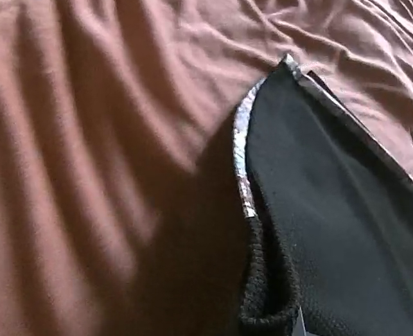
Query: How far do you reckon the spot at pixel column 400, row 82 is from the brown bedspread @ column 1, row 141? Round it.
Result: 43 centimeters.
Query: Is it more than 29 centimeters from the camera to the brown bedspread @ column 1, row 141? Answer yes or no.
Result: No.
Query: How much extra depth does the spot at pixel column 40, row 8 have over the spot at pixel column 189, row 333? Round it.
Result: 5 centimeters.
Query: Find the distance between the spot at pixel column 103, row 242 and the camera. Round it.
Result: 19 centimeters.
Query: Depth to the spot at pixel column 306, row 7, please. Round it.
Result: 41 centimeters.
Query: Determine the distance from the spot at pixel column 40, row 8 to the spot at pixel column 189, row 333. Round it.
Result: 23 centimeters.
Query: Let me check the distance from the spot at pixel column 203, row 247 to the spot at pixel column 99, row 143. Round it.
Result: 8 centimeters.
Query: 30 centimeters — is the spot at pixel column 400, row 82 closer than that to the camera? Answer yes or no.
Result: No.
